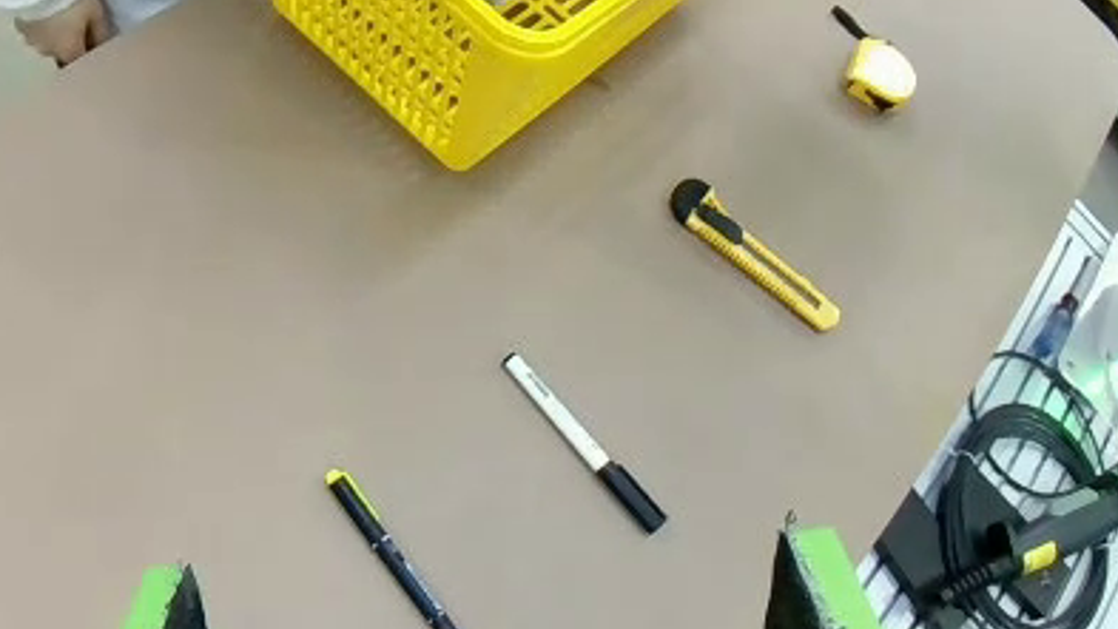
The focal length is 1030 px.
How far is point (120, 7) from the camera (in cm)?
91.7
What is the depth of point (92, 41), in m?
0.92
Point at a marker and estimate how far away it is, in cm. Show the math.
Position in the image: (601, 465)
Endpoints: (507, 356), (658, 527)
Size in the image = √((658 - 507)² + (527 - 356)²) = 228 px
True size ≈ 13.7 cm
Distance = focal length × true size / size in the image = 1030 × 13.7 / 228 = 61.9 cm
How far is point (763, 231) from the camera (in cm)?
70.3
